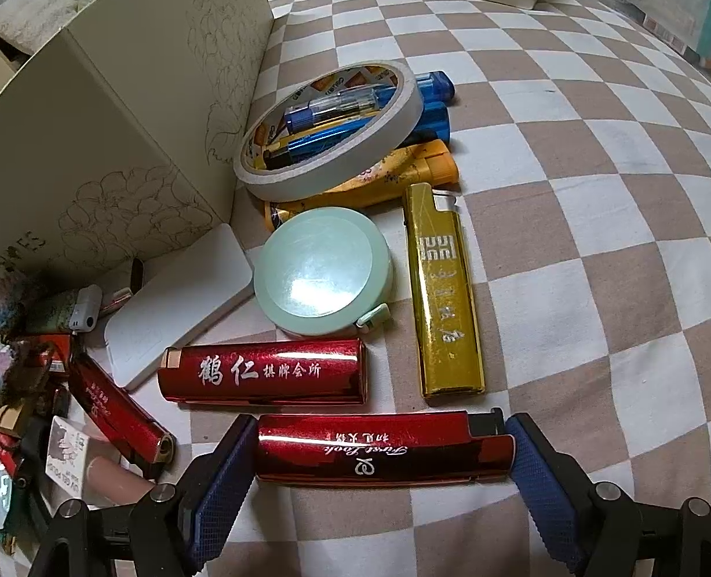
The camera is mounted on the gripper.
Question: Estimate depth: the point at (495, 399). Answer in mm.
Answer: 108

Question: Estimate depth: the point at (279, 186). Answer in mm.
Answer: 139

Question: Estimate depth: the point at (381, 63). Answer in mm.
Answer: 157

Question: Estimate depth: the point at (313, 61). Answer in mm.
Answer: 220

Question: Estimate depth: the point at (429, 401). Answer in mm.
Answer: 113

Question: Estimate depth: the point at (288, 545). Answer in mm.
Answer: 98

